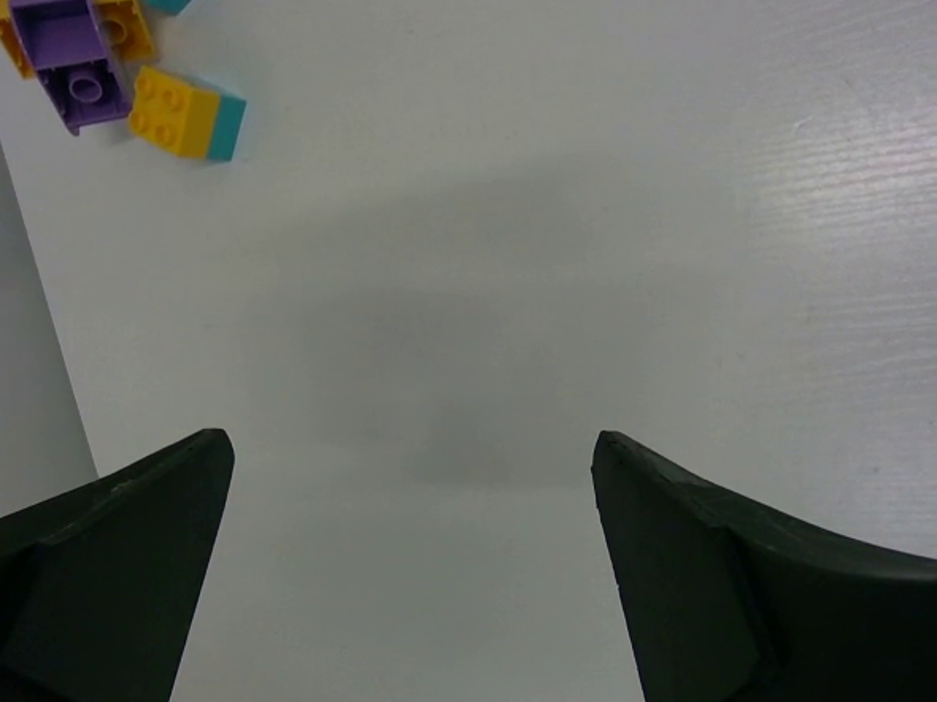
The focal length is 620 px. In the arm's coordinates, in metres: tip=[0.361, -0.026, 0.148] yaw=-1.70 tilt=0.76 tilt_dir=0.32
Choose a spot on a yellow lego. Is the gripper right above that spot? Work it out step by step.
Yellow lego: pixel (172, 115)
Spot straight below the gripper: (544, 344)
Offset right in the picture ~ -0.165 m
Offset up in the picture ~ 0.104 m
Picture right, in the arm's axes = (cos(yaw), sin(yaw)) = (cos(-1.70), sin(-1.70)) = (-0.129, -0.992)
Picture up, in the arm's axes = (-sin(yaw), cos(yaw)) = (0.992, -0.129)
Move = offset right * picture right + offset up * picture up = -0.165 * (-0.129, -0.992) + 0.104 * (0.992, -0.129) = (0.124, 0.150) m
Goal = tip + move = (0.361, -0.026) + (0.124, 0.150) = (0.485, 0.124) m
Distance to move = sqrt(0.124**2 + 0.150**2) = 0.195 m
Lined up (within 0.02 m)? 0.195 >= 0.02, so no
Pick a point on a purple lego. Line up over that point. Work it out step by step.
Purple lego: pixel (64, 40)
Spot straight below the gripper: (544, 344)
Offset right in the picture ~ -0.195 m
Offset up in the picture ~ 0.132 m
Picture right, in the arm's axes = (cos(yaw), sin(yaw)) = (cos(-1.70), sin(-1.70)) = (-0.129, -0.992)
Picture up, in the arm's axes = (-sin(yaw), cos(yaw)) = (0.992, -0.129)
Move = offset right * picture right + offset up * picture up = -0.195 * (-0.129, -0.992) + 0.132 * (0.992, -0.129) = (0.156, 0.176) m
Goal = tip + move = (0.361, -0.026) + (0.156, 0.176) = (0.517, 0.150) m
Distance to move = sqrt(0.156**2 + 0.176**2) = 0.235 m
Lined up before the move (within 0.02 m)? 0.235 >= 0.02, so no
